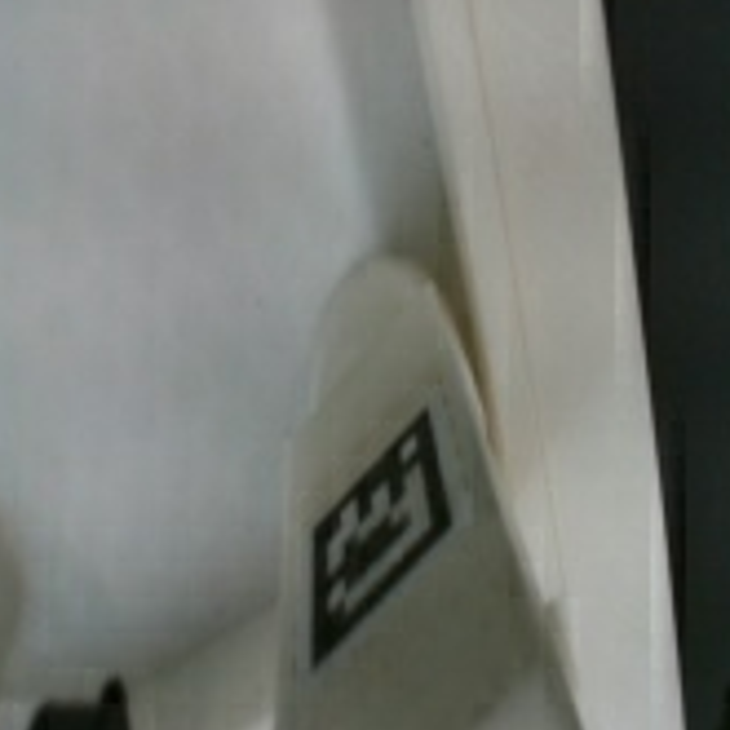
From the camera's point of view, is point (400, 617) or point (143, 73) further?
point (143, 73)

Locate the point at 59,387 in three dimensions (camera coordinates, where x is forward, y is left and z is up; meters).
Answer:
(0.152, 0.066, -0.003)

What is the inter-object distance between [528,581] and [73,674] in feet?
0.421

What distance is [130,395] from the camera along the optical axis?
0.506ft

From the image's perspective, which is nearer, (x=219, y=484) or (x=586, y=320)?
(x=586, y=320)

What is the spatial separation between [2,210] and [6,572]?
47 mm

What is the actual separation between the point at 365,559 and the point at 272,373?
67 millimetres

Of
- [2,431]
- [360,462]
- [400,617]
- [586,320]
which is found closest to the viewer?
[400,617]

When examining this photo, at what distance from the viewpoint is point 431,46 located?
0.121 metres

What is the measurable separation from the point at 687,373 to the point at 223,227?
0.362 feet

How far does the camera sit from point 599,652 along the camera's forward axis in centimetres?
14.6

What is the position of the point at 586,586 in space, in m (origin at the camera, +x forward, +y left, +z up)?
(0.143, -0.045, -0.026)

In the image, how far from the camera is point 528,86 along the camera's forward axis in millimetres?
122

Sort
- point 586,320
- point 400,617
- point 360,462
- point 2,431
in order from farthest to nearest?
point 2,431 → point 586,320 → point 360,462 → point 400,617

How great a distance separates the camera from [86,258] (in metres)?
0.148

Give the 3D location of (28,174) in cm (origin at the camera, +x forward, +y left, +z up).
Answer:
(14.3, 6.8, 2.2)

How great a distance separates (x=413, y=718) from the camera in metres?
0.072

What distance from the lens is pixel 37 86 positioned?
5.53 inches

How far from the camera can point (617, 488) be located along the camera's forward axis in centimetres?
13.9

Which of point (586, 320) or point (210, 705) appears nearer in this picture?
point (586, 320)

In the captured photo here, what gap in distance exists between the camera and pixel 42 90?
0.462 feet

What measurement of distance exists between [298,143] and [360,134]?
0.013 m

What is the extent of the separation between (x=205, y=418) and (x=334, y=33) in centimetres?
5.5
